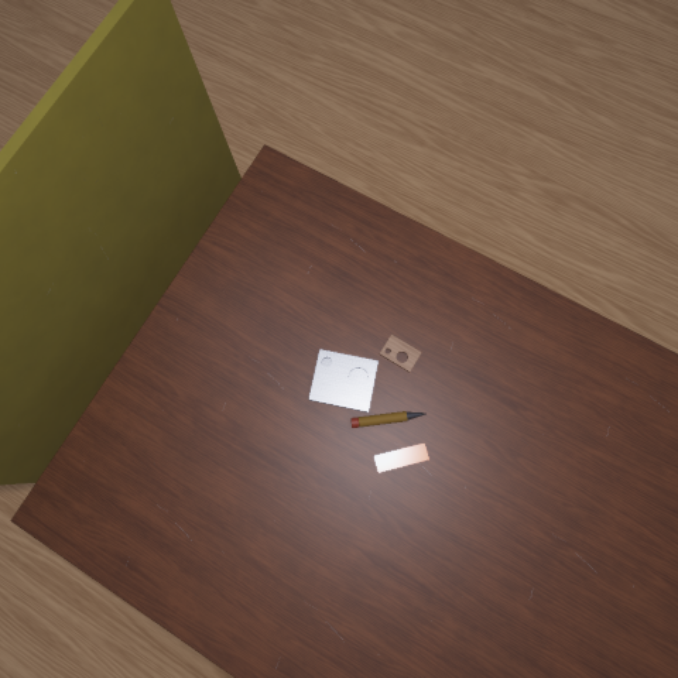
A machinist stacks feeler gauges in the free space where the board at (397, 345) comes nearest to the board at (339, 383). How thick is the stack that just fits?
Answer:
~0.014 meters
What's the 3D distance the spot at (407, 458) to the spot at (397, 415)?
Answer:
~0.075 meters
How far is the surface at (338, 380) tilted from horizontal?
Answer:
~0°
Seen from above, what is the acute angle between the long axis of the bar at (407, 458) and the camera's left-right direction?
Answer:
~14°
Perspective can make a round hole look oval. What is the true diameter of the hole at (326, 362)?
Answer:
~0.019 meters
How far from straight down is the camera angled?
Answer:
~13°
